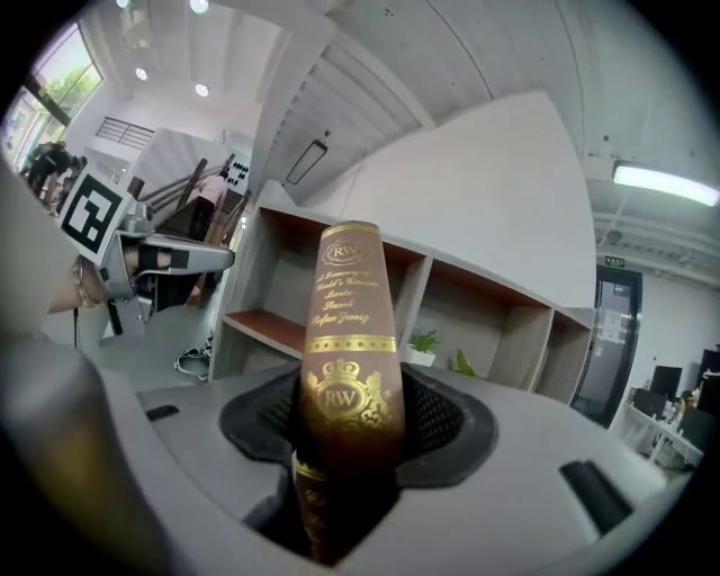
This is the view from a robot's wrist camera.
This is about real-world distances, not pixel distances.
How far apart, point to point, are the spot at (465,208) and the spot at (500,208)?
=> ~7.1 inches
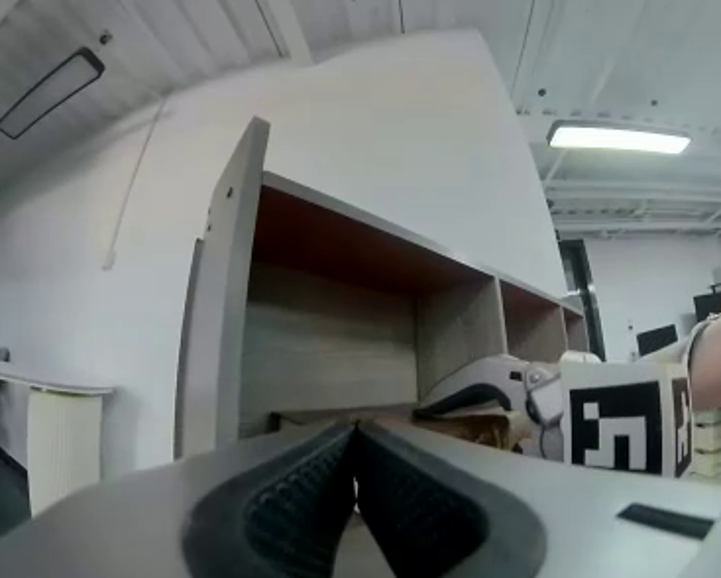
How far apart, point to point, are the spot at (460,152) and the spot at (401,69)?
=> ~23.1 inches
